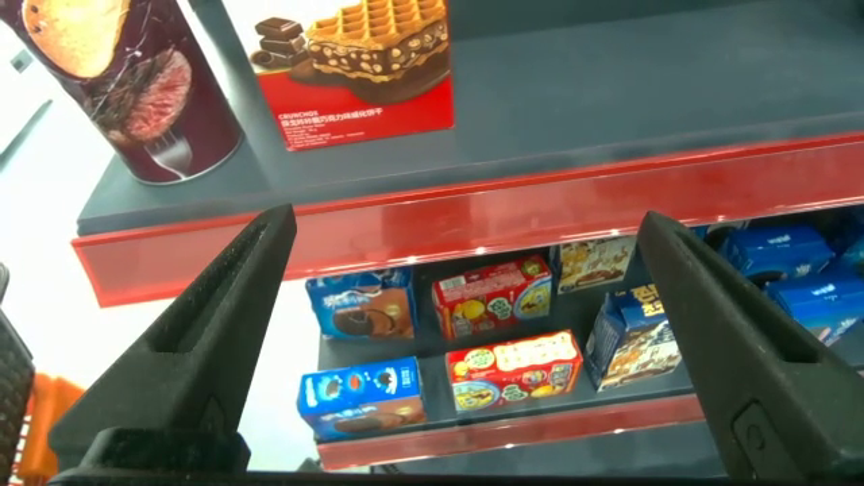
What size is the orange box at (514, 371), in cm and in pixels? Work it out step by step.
Real size ≈ 13.3 cm
Opposite edges: (451, 383), (580, 359)
Size in the image = √((580 - 451)² + (383 - 359)²) = 131 px
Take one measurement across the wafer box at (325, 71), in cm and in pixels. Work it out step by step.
Real size ≈ 8.7 cm
Opposite edges: (257, 75), (450, 66)
Size in the image = √((450 - 257)² + (75 - 66)²) = 193 px
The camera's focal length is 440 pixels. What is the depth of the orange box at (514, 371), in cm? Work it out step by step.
Depth = focal length × real size / size in the image = 440 × 13.3 / 131 = 44.7 cm
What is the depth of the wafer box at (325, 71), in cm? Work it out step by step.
Depth = focal length × real size / size in the image = 440 × 8.7 / 193 = 19.8 cm
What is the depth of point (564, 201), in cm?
21.1
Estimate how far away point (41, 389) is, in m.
0.290
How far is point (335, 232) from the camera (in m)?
0.209
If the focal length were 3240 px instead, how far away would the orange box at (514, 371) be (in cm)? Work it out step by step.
Depth = focal length × real size / size in the image = 3240 × 13.3 / 131 = 328.9 cm
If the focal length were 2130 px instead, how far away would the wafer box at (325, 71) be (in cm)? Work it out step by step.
Depth = focal length × real size / size in the image = 2130 × 8.7 / 193 = 96.0 cm
